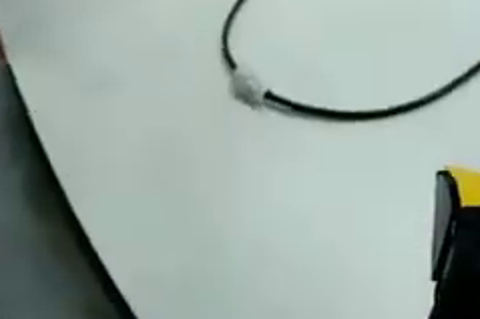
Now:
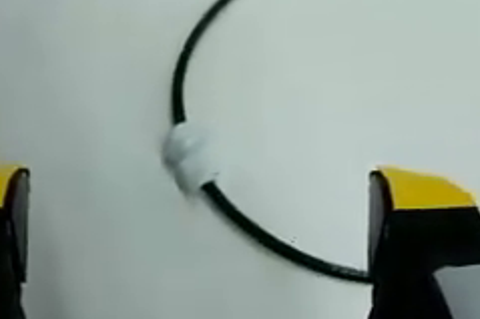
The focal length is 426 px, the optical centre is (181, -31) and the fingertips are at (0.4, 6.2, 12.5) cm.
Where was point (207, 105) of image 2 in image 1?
[248, 58]
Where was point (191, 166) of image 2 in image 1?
[254, 84]
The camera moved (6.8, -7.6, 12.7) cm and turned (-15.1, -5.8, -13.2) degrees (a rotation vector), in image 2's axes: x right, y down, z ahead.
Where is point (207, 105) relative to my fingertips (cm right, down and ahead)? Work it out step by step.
Same point in image 1: (248, 58)
Lens distortion: small
Corrected for the turn = (248, 58) rotated by (15.1, 5.8, 13.2) degrees = (281, -36)
Parallax in y = -36 − 105 = -141 px
Pixels from centre = -36 − (-31) = -5 px
Depth = (focal length × move down − pixels from centre × move ahead) ÷ parallax = (426 × (-7.6) − (-5) × 12.7) ÷ (-141) = (-3237.6 − (-63.5)) ÷ (-141) = -3174.1 ÷ (-141) = 22.5 cm
Right of the camera ≈ 1.5 cm
Down from the camera ≈ 7.5 cm
Offset = (right, down, depth) − fingertips = (1.5, 7.5, 22.5) − (0.4, 6.2, 12.5) = (1.1, 1.3, 10.0) cm
Between the fingers? no
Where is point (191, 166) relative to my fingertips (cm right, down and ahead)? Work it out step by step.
Same point in image 1: (254, 84)
Lens distortion: significant, but it mostly cancels in the depth
Corrected for the turn = (254, 84) rotated by (15.1, 5.8, 13.2) degrees = (280, -11)
Parallax in y = -11 − 166 = -177 px
Pixels from centre = -11 − (-31) = 20 px
Depth = (focal length × move down − pixels from centre × move ahead) ÷ parallax = (426 × (-7.6) − 20 × 12.7) ÷ (-177) = (-3237.6 − 254) ÷ (-177) = -3491.6 ÷ (-177) = 19.7 cm
Right of the camera ≈ 0.5 cm
Down from the camera ≈ 9.9 cm
Offset = (right, down, depth) − fingertips = (0.5, 9.9, 19.7) − (0.4, 6.2, 12.5) = (0.1, 3.7, 7.2) cm
Between the fingers? no
